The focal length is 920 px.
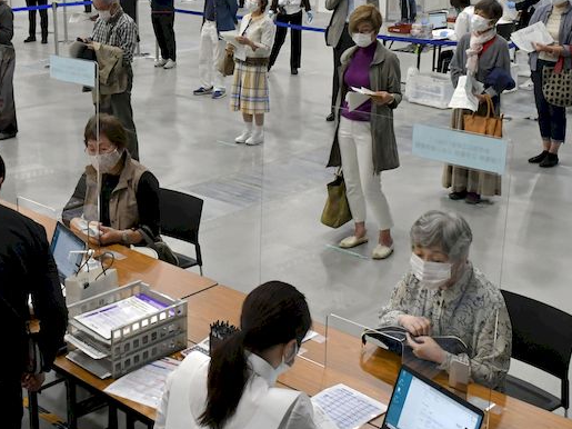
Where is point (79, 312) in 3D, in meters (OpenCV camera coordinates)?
(-0.85, 0.41, 3.78)

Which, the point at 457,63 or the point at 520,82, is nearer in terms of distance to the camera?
the point at 457,63

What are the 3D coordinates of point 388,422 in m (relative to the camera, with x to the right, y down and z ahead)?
(0.34, 0.70, 3.16)

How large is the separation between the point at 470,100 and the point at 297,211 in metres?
1.83

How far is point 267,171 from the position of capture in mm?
8095

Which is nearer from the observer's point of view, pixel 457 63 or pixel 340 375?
pixel 340 375

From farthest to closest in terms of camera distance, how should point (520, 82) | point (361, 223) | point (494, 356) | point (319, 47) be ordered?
point (319, 47) → point (520, 82) → point (361, 223) → point (494, 356)

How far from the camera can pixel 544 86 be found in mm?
8710

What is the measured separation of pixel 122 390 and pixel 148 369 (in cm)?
19

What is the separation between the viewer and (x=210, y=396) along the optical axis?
2.54 m

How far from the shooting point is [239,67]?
359 inches

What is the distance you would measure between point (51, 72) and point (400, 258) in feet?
8.02

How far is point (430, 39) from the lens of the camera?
1065 cm

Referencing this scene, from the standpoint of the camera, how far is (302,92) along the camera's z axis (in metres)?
11.9

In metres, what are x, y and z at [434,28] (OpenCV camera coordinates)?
(1.81, -2.28, 11.40)

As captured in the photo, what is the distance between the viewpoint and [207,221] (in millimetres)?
7267

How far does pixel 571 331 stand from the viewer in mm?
3868

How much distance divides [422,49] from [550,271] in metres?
6.93

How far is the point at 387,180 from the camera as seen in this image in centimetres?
506

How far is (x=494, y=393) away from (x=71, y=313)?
1.69 meters

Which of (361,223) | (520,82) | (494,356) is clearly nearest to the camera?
(494,356)

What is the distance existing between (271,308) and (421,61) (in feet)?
40.2

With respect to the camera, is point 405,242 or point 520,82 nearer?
point 405,242
